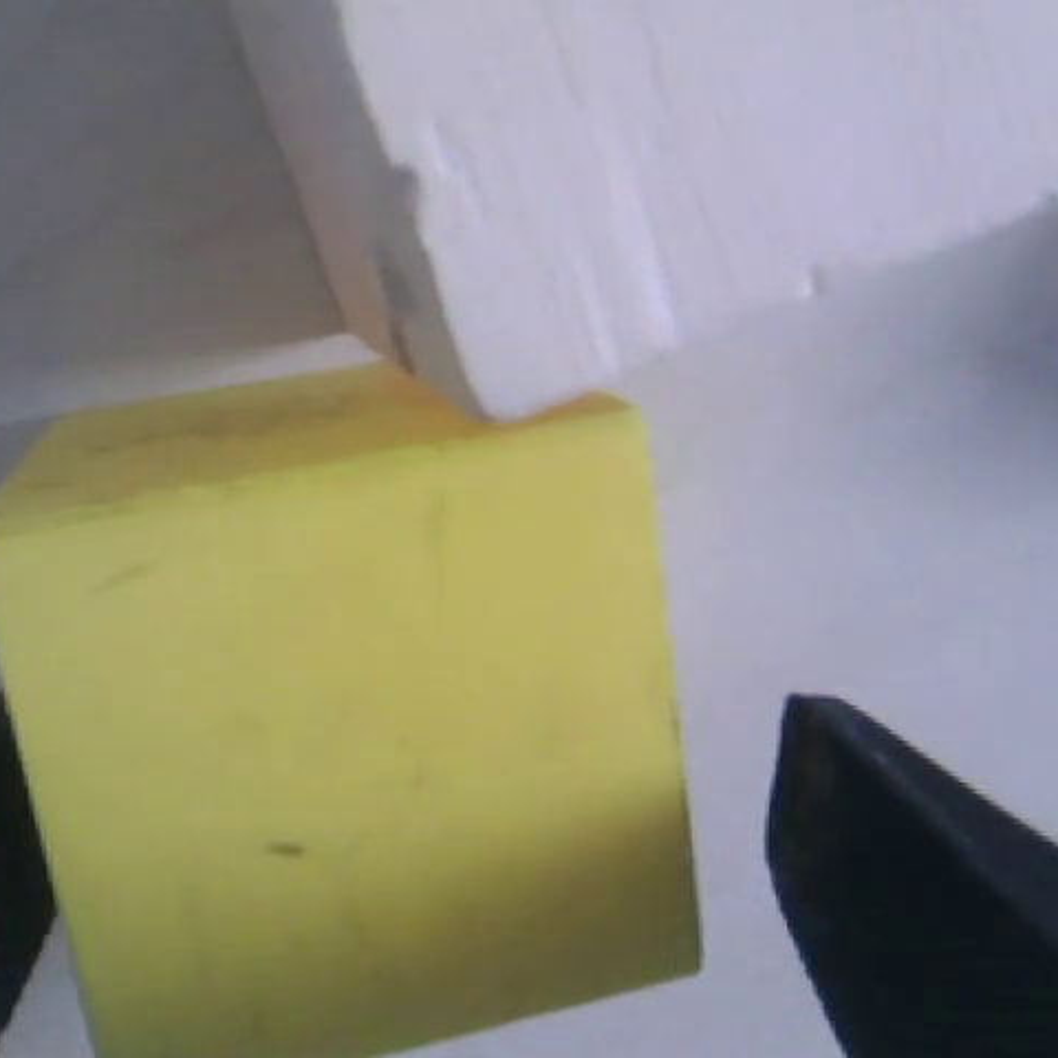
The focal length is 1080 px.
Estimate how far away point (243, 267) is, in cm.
14.4
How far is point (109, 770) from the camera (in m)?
0.093
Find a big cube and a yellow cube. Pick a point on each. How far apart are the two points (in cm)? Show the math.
Big cube: at (717, 153), depth ≈ 7.1 cm
Yellow cube: at (353, 706), depth ≈ 9.5 cm
Gap in the image plane ≈ 4.8 cm
Depth gap = 9.5 - 7.1 = 2.4 cm
Total distance = √(gap in the image plane² + depth gap²) = √(4.8² + 2.4²) = 5.4 cm
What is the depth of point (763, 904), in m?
0.182
